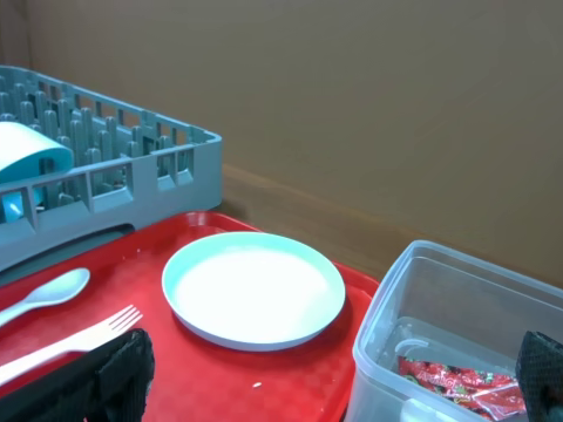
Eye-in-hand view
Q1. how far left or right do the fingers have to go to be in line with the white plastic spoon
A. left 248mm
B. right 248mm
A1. A

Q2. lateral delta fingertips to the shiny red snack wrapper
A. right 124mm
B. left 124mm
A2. A

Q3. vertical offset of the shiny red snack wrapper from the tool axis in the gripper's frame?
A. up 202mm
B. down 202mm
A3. B

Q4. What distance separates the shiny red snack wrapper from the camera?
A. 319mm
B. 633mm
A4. A

